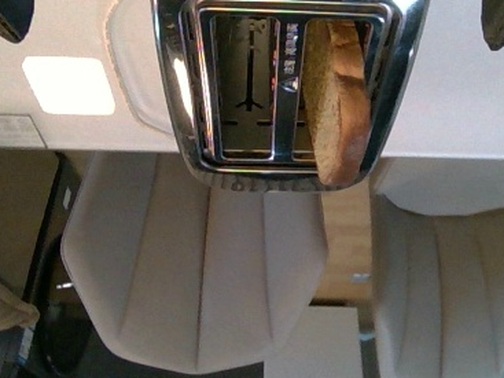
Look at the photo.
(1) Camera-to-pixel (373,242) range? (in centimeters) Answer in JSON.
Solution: {"result_cm": 142.1}
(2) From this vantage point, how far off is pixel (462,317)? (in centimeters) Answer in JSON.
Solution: {"result_cm": 138.2}
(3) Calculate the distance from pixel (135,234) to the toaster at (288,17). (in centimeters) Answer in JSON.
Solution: {"result_cm": 88.0}
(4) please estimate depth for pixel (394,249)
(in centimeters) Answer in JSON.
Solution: {"result_cm": 140.9}
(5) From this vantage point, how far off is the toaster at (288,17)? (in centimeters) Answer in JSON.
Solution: {"result_cm": 29.1}
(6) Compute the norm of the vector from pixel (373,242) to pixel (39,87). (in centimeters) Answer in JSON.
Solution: {"result_cm": 98.8}
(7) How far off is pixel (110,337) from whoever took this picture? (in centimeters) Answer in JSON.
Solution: {"result_cm": 108.7}
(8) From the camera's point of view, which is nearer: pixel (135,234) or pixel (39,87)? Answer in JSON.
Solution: {"result": "pixel (39,87)"}
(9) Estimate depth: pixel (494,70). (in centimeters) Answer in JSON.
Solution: {"result_cm": 59.7}
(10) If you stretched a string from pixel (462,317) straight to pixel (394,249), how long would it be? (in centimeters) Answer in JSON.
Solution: {"result_cm": 24.1}
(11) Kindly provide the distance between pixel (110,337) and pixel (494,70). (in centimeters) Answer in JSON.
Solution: {"result_cm": 84.2}
